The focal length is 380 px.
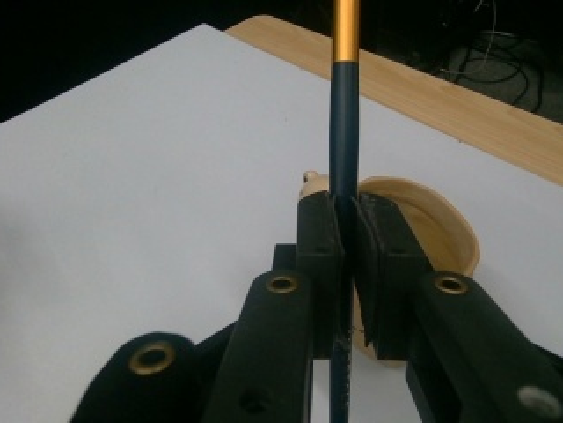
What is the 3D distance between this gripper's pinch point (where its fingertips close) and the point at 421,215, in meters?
0.111

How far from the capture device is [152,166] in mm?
364

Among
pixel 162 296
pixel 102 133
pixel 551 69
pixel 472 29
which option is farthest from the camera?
pixel 472 29

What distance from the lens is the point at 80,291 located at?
11.24 inches

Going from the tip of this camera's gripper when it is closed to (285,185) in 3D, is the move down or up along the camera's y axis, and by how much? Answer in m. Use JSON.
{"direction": "up", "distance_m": 0.030}

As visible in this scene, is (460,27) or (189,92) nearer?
(189,92)

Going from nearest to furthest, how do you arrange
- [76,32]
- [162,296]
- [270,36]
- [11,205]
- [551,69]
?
1. [162,296]
2. [11,205]
3. [270,36]
4. [76,32]
5. [551,69]

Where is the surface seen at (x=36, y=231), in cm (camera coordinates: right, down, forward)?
(-20.4, 1.7, 33.2)

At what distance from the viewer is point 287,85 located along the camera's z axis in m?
0.415

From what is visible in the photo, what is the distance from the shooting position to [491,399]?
0.152ft

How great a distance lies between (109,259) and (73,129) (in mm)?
198

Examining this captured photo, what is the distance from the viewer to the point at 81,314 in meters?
0.273

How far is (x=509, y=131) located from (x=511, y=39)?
1.652 m

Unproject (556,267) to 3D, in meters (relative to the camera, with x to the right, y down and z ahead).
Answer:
(0.177, 0.036, 0.231)

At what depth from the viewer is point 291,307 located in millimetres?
68

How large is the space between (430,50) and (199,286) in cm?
161.5

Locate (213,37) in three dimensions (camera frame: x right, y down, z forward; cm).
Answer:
(-8.8, -22.9, 51.2)

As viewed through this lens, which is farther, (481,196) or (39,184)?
(39,184)

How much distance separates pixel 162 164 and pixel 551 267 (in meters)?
0.321

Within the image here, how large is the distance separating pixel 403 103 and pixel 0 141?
43.1cm

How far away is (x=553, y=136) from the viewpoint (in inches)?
13.05

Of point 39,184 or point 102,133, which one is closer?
point 39,184

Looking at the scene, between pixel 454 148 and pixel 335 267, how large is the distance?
0.278 m

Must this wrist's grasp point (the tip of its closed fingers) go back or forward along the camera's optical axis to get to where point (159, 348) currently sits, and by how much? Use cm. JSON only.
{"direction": "back", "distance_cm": 4.7}

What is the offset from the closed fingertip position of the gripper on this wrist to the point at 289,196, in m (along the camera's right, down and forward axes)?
(-0.010, -0.021, 0.200)

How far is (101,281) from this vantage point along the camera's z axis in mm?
288

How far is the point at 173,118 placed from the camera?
1.335 feet
